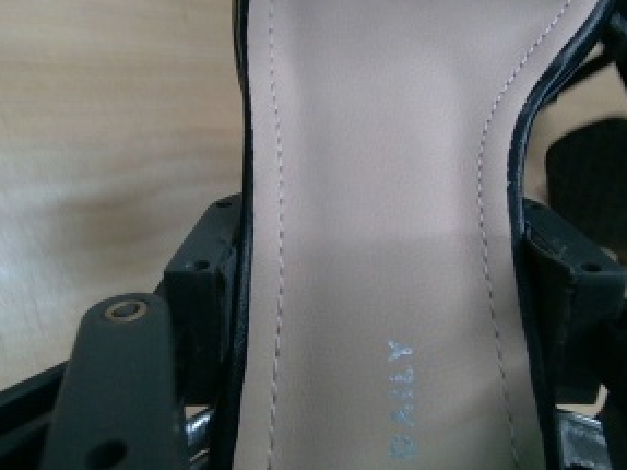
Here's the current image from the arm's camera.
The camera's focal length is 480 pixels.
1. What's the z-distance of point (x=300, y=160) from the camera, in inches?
about 3.6 in
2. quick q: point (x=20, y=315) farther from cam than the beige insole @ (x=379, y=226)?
yes
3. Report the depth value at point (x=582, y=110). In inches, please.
about 20.2 in
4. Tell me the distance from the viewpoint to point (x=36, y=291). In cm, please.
about 17.8 cm
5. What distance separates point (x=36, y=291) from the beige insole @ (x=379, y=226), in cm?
about 14.6 cm
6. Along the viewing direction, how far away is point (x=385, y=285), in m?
about 0.084 m
